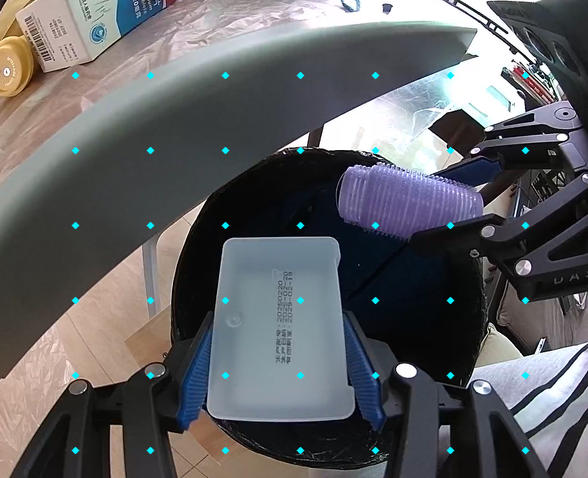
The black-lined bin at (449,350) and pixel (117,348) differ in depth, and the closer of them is the black-lined bin at (449,350).
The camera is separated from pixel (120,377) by 734 millimeters.
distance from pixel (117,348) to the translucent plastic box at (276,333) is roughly 1000 millimeters
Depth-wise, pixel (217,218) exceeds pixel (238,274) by 55 millimeters.
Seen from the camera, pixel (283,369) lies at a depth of 86 millimeters.
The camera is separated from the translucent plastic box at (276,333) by 94 millimeters.
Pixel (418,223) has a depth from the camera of 123 millimeters.
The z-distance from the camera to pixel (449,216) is 117 millimeters.
